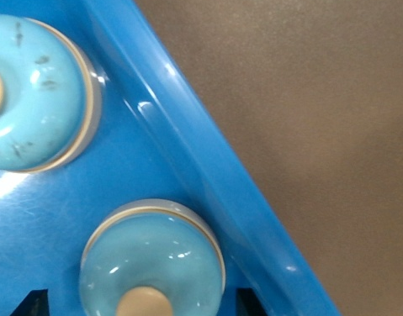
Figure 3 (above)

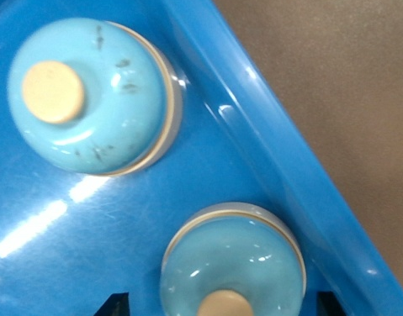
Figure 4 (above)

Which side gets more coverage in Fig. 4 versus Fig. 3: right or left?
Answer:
left
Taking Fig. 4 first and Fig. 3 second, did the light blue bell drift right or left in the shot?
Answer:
left
